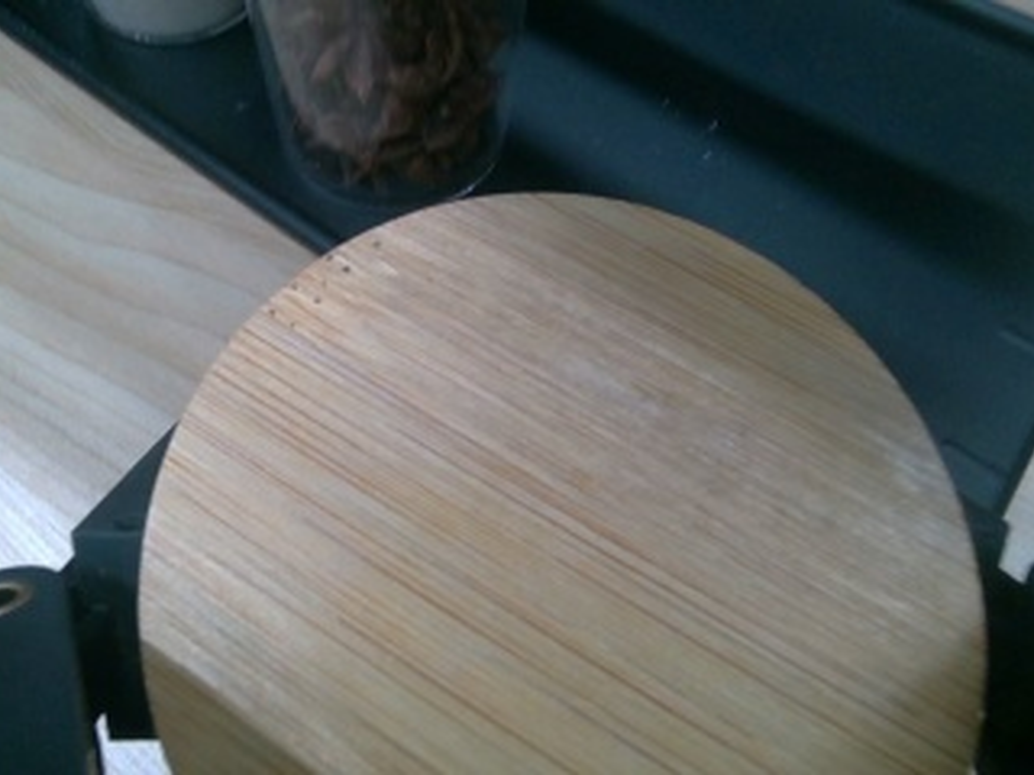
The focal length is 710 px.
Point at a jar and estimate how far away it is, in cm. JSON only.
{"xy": [386, 69], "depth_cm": 15.2}
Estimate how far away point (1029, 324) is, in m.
0.179
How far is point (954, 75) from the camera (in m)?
0.215
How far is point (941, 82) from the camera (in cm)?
21.4
